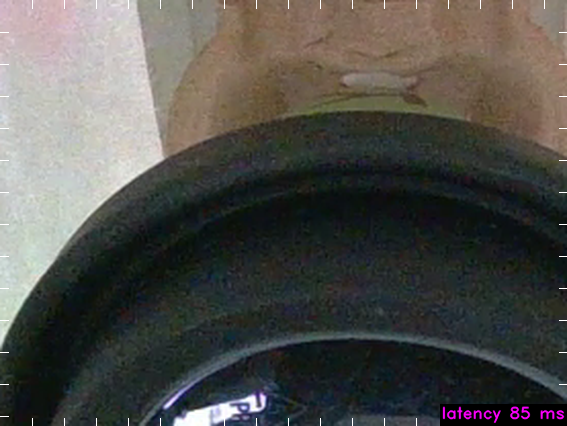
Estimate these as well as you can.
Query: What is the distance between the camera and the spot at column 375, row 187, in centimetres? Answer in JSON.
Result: {"value_cm": 7.6}
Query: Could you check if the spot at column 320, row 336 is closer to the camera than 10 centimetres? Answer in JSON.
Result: {"value": true}
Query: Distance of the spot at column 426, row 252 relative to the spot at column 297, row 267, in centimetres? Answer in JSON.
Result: {"value_cm": 1.2}
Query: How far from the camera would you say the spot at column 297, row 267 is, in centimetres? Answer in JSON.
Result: {"value_cm": 7.0}
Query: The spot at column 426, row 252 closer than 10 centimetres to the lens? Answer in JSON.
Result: {"value": true}
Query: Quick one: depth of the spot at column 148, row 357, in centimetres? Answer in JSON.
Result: {"value_cm": 6.9}
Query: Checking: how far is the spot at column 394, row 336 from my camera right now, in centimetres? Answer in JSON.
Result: {"value_cm": 6.6}
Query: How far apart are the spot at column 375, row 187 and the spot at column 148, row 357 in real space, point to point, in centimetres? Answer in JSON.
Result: {"value_cm": 2.6}
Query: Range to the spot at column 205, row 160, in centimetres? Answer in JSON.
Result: {"value_cm": 7.8}
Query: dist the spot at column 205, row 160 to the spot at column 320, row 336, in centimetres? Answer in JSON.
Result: {"value_cm": 2.2}
